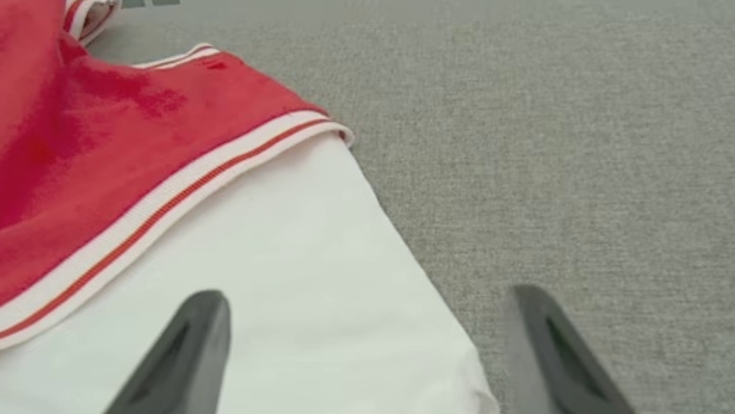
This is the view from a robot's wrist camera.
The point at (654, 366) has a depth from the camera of 171 millimetres.
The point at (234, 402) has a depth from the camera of 167 millimetres.
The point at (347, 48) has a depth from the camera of 322 millimetres.
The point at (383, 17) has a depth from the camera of 350 millimetres.
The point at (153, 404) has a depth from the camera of 84 millimetres.
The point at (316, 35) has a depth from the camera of 337 millimetres.
